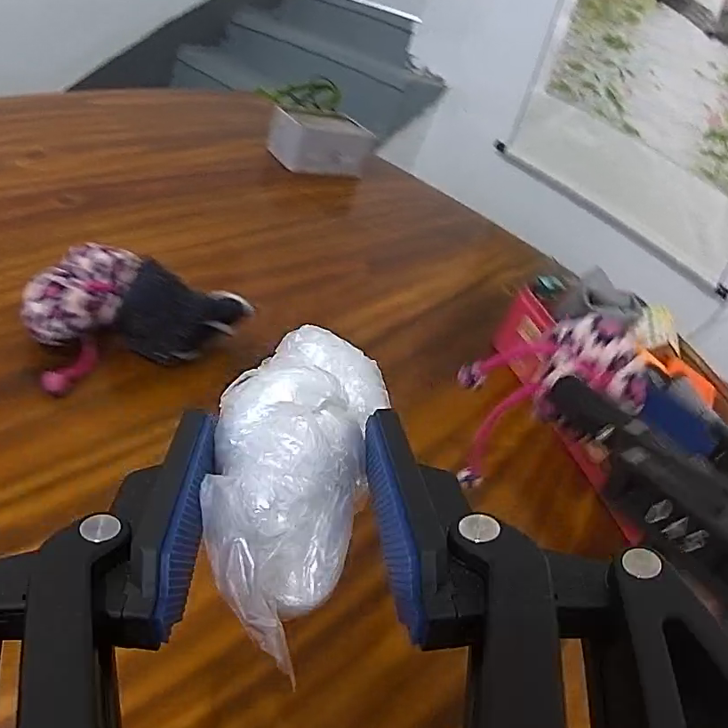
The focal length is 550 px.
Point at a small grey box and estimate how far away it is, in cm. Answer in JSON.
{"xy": [318, 145], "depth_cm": 63.7}
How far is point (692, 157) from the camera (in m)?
1.075
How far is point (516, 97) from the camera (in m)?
1.437
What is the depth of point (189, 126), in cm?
69.4
